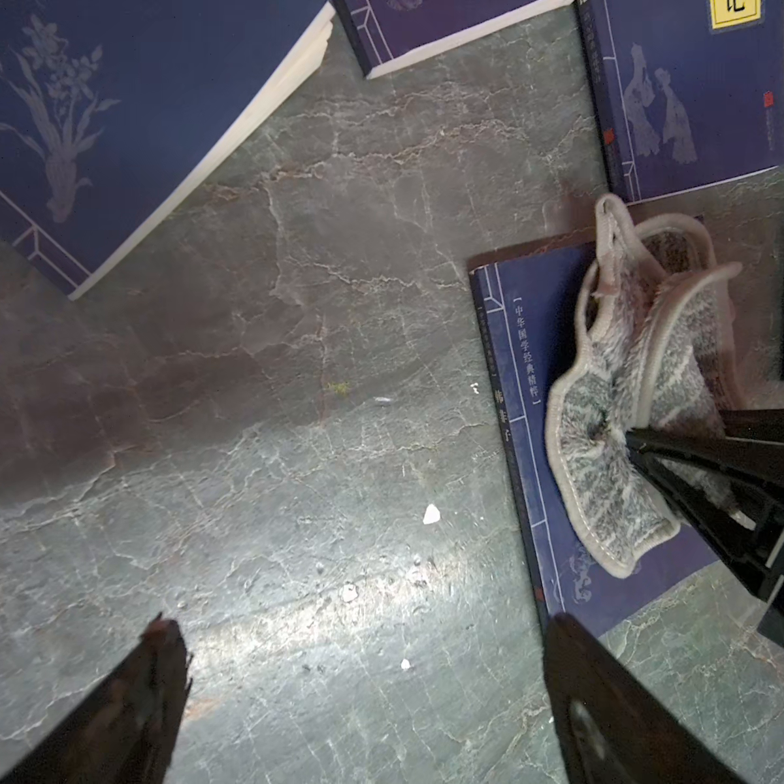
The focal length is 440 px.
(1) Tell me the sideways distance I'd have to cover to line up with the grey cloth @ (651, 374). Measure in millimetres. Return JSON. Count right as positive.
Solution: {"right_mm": 126}
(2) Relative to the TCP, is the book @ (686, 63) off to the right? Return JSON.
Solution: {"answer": true}
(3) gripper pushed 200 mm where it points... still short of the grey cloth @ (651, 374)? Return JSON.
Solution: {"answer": false}
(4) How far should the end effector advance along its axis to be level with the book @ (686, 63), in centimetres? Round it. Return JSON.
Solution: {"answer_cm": 23}
